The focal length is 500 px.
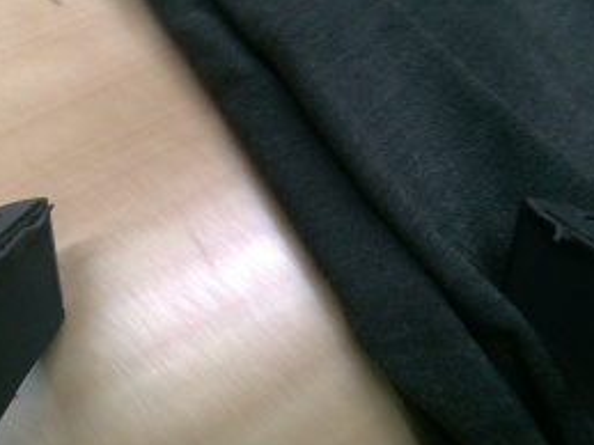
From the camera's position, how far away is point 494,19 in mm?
124

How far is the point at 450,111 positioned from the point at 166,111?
63 millimetres

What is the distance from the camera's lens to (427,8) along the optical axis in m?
0.123

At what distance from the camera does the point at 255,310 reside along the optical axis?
0.100 meters

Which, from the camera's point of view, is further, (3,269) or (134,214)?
(134,214)

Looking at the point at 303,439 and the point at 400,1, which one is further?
the point at 400,1

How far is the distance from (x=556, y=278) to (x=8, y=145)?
0.112m

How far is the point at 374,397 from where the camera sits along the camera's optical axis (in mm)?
96

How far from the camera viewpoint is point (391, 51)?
11.3 centimetres

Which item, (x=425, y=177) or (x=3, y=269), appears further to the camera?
(x=425, y=177)

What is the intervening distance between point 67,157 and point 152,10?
0.046 meters

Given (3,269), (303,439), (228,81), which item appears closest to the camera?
(3,269)

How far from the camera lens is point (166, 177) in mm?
108

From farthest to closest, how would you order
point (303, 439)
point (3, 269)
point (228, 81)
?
point (228, 81) → point (303, 439) → point (3, 269)

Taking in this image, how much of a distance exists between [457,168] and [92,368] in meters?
0.082

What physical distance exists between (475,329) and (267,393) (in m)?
0.040

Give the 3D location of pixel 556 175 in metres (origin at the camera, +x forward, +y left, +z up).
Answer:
(0.104, -0.051, 0.009)

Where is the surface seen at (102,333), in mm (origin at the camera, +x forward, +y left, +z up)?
(94, 38, -22)

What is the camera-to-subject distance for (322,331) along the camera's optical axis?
10.0 centimetres

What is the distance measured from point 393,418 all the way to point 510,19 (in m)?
0.096

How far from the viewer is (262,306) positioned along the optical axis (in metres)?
0.100

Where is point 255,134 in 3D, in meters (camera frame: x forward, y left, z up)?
(0.113, 0.010, 0.020)

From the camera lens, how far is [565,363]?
3.27 inches
